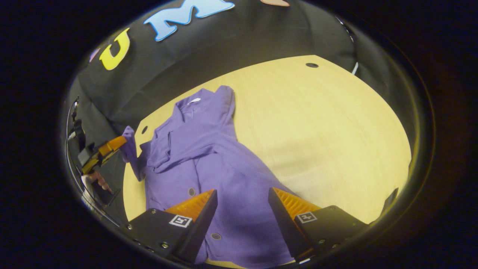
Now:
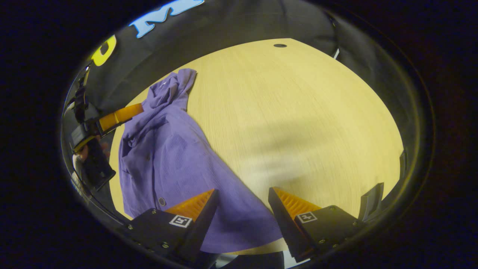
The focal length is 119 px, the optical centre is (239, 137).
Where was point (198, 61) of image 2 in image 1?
[229, 76]
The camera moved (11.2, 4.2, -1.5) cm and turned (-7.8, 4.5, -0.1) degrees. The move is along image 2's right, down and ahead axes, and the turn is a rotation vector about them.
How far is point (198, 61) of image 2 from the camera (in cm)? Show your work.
Match in image 1: (229, 76)
Lens distortion: too large to triangulate
Depth ≈ 41.7 cm
